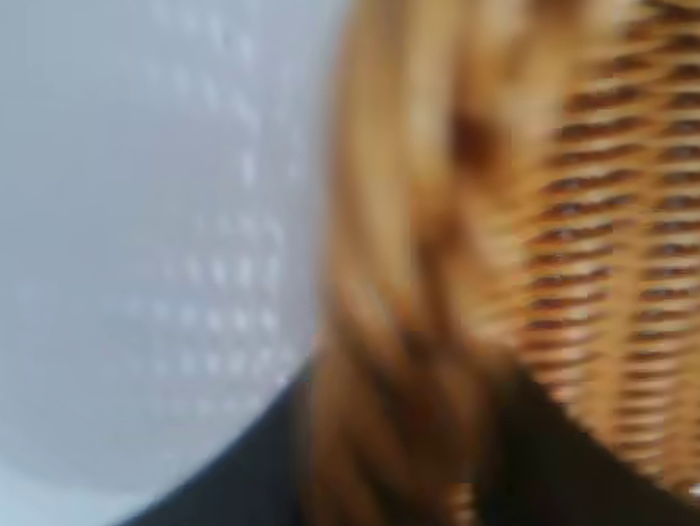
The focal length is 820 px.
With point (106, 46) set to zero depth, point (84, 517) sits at four centimetres.
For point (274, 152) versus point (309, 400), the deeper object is point (274, 152).
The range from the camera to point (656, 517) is seven centimetres.
